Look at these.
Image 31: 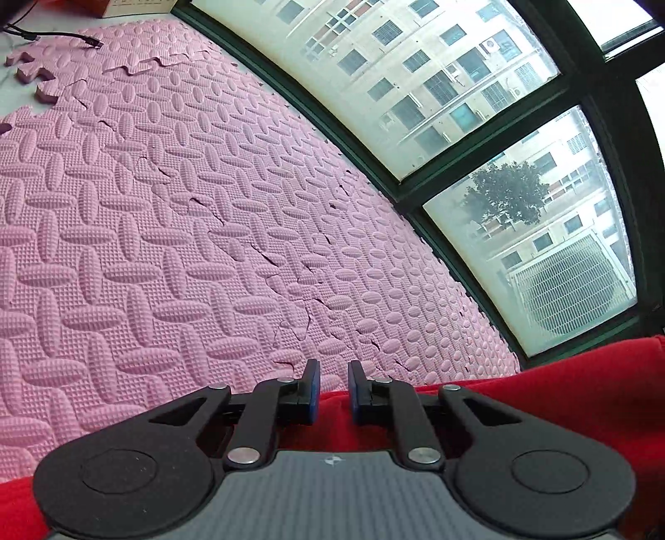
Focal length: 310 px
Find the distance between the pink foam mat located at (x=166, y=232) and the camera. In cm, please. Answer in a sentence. As far as I can tell, the pink foam mat located at (x=166, y=232) is 17.9 cm from the camera.
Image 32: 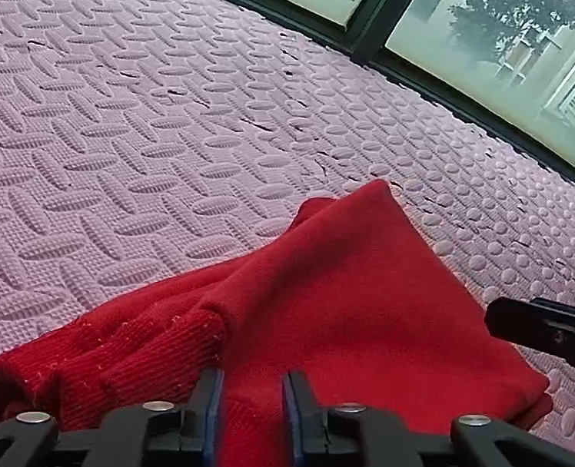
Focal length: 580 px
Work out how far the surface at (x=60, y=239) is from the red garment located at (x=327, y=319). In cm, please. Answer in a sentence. The distance of the surface at (x=60, y=239) from the red garment located at (x=327, y=319) is about 13.8 cm.
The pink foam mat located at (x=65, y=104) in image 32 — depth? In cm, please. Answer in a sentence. The distance from the camera to the pink foam mat located at (x=65, y=104) in image 32 is 33.8 cm.
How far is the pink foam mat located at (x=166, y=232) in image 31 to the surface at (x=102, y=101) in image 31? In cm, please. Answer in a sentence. Between the pink foam mat located at (x=166, y=232) in image 31 and the surface at (x=102, y=101) in image 31, the distance is 15.3 cm.
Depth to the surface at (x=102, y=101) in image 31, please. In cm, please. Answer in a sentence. The z-distance from the camera to the surface at (x=102, y=101) in image 31 is 17.0 cm.
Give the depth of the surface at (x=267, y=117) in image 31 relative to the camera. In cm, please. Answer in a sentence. Measured from the camera, the surface at (x=267, y=117) in image 31 is 33.5 cm away.
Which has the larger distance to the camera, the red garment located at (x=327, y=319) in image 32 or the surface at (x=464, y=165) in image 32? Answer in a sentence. Looking at the red garment located at (x=327, y=319) in image 32 and the surface at (x=464, y=165) in image 32, the one further back is the surface at (x=464, y=165) in image 32.
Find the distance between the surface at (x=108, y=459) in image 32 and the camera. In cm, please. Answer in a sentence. Measured from the camera, the surface at (x=108, y=459) in image 32 is 7.8 cm away.
